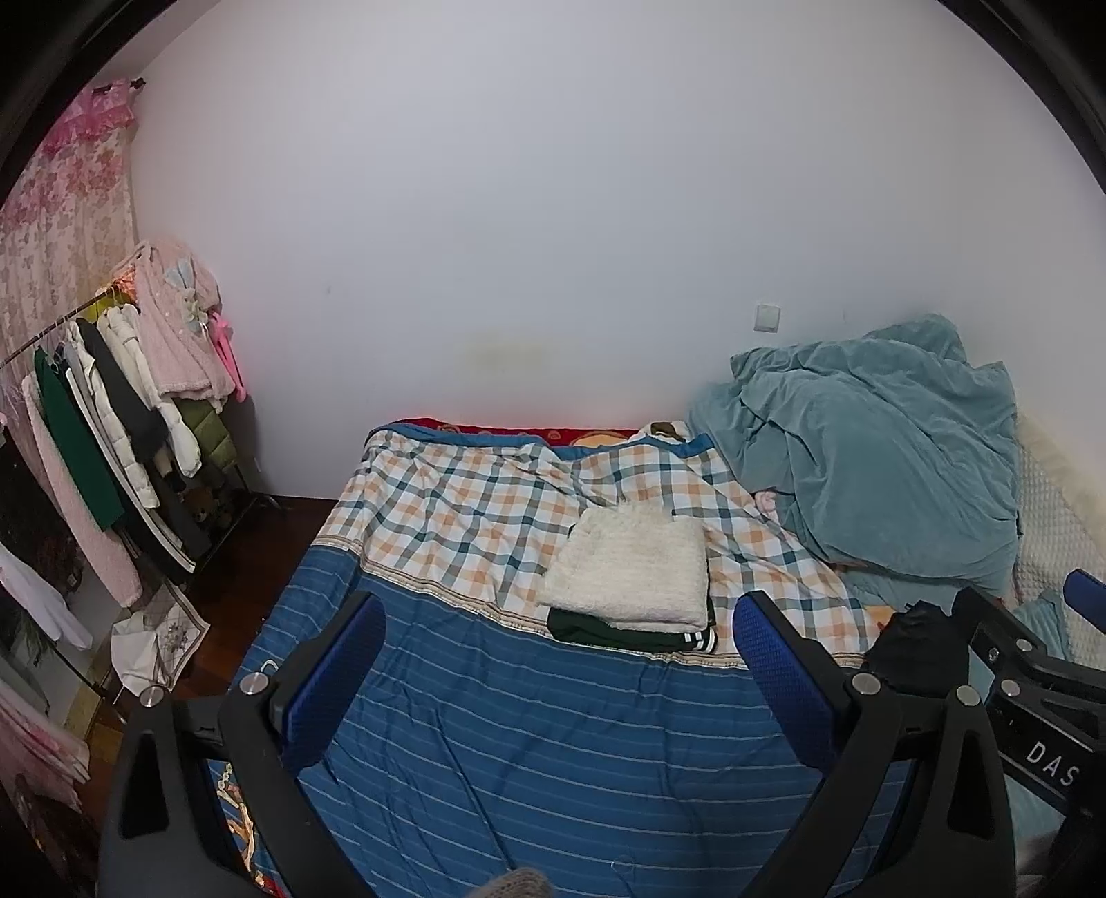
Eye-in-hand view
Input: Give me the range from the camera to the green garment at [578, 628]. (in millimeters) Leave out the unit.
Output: 750
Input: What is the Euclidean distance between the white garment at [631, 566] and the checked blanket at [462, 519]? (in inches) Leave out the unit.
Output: 18.1
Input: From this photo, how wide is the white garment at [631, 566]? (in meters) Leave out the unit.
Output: 0.304
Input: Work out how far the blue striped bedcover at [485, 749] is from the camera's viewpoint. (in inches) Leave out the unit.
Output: 23.1
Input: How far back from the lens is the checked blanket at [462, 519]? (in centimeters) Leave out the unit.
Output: 104.4
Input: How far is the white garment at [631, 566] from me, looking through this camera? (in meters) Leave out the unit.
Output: 0.790
